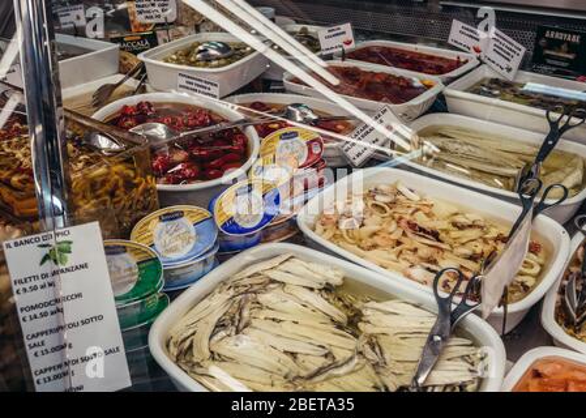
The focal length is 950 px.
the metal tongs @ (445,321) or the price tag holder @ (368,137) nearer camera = the metal tongs
